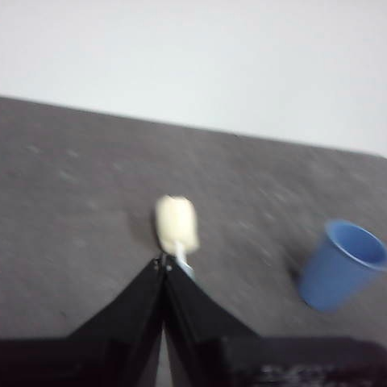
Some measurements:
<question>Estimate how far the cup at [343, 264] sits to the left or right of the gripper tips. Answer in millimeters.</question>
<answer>Roughly 213 mm to the right for the cup at [343, 264].</answer>
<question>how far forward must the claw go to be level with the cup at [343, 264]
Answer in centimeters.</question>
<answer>The cup at [343, 264] is 26.2 cm ahead.</answer>
